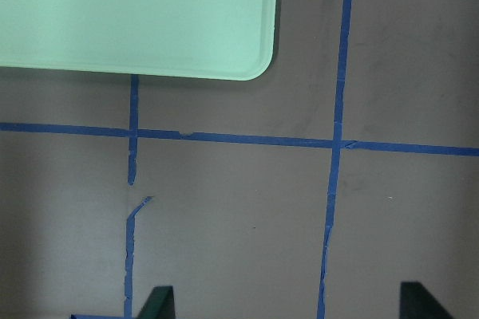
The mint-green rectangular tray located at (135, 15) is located thirty-seven centimetres from the end effector's fingertips.
